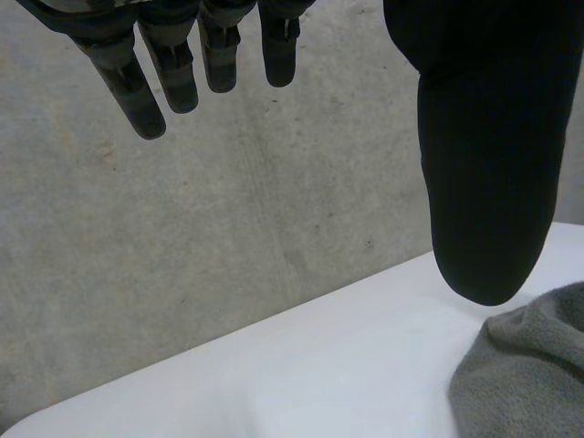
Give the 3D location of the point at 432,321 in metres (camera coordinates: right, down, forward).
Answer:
(0.230, 0.164, 0.586)

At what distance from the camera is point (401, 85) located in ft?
2.604

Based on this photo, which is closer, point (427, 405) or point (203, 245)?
point (427, 405)

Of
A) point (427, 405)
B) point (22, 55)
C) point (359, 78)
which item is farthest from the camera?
point (359, 78)

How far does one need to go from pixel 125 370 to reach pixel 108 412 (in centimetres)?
10.5

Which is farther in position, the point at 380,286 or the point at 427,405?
the point at 380,286

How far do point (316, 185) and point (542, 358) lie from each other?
492 mm

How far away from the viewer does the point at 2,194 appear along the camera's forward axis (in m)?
0.578

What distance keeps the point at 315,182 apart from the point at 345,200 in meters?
0.081

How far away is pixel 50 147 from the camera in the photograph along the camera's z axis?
591 mm

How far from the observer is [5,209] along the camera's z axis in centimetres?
58.3

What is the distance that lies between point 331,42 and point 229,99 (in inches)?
9.68

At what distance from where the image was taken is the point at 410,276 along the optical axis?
2.522 ft

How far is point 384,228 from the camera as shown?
0.828m

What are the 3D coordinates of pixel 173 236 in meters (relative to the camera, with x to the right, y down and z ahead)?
(-0.226, 0.028, 0.678)

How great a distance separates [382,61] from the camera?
0.770 m

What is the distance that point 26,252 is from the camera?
60.2 centimetres

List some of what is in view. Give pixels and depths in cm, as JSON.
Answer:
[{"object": "towel", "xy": [529, 374], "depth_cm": 37.2}]
